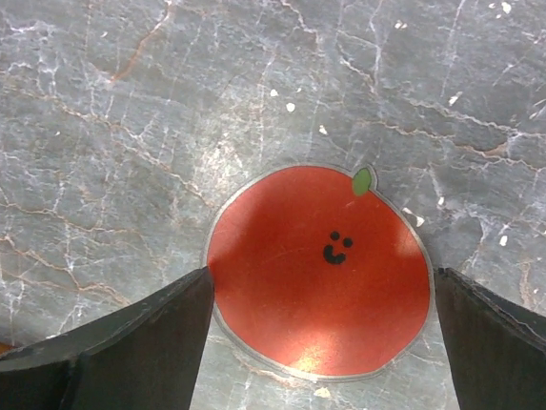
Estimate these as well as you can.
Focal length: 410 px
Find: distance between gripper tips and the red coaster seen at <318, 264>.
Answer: 5mm
